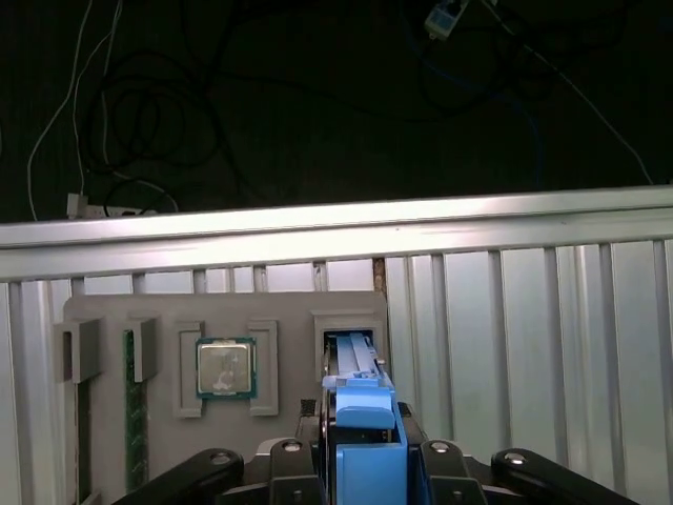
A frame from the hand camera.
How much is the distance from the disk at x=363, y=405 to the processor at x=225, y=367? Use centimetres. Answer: 15.3 centimetres
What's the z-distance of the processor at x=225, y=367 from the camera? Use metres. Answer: 0.255 metres
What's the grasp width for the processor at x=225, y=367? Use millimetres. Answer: 37 millimetres
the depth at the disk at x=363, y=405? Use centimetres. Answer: 12.4 centimetres
